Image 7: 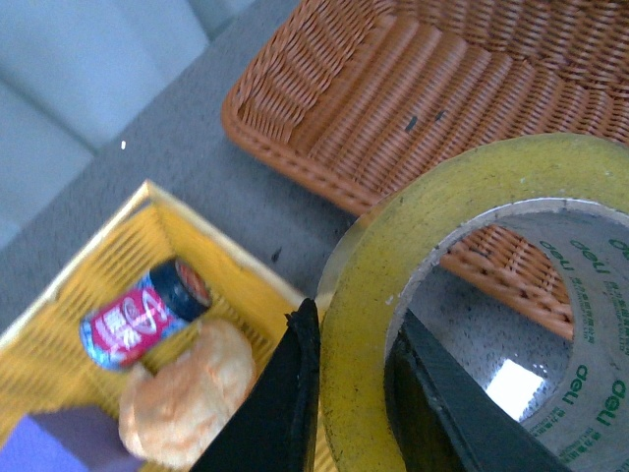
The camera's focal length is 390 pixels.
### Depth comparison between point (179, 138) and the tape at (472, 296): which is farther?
point (179, 138)

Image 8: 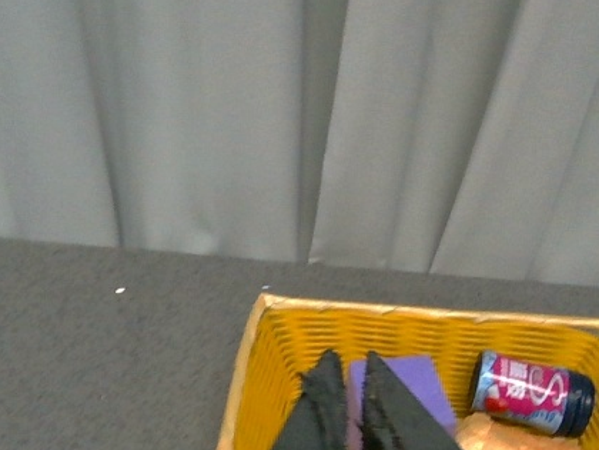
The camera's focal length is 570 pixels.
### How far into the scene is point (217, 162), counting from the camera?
0.530 m

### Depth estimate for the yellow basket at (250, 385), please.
0.378 m

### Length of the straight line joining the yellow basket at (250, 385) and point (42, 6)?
0.342 m

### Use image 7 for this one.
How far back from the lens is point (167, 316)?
0.258 m

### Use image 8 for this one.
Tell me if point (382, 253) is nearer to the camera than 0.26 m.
no

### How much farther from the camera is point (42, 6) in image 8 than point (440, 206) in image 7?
0.377 m

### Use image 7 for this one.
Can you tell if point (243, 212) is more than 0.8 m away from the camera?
no

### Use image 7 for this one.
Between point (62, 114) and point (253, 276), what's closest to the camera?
point (253, 276)

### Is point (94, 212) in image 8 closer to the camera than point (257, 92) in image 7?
no

